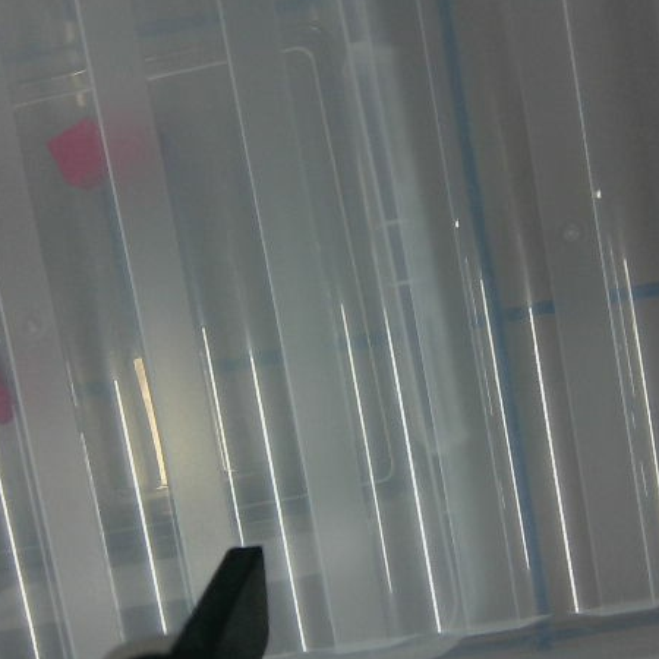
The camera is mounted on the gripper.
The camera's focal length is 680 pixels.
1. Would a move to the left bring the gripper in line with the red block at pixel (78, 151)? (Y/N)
Y
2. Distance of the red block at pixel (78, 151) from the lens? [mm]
469 mm
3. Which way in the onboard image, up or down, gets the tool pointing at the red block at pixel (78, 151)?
up
